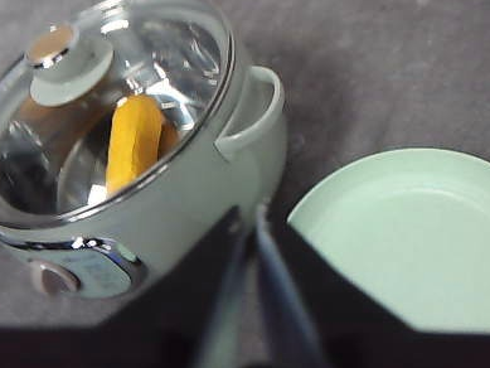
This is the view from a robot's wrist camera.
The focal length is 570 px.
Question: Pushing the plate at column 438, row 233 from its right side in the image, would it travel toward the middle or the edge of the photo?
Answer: The middle.

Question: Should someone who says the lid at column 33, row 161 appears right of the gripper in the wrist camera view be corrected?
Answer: Yes.

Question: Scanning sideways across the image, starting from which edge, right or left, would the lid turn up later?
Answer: Right.

